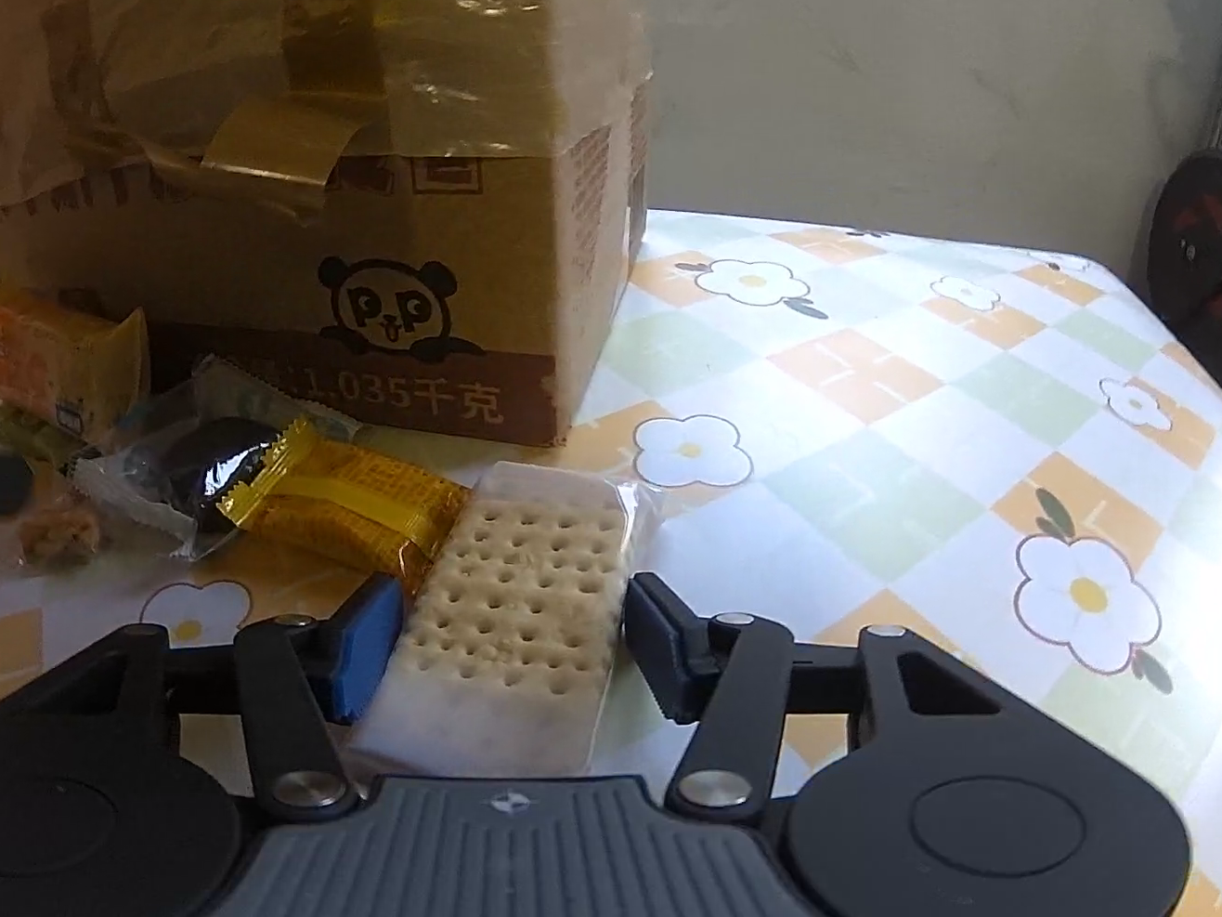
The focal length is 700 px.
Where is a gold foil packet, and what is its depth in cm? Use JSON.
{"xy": [363, 508], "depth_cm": 18.0}
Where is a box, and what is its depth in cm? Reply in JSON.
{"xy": [353, 210], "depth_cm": 19.5}
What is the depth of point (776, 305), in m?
0.308
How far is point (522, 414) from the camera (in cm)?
22.2
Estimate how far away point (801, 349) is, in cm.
27.3
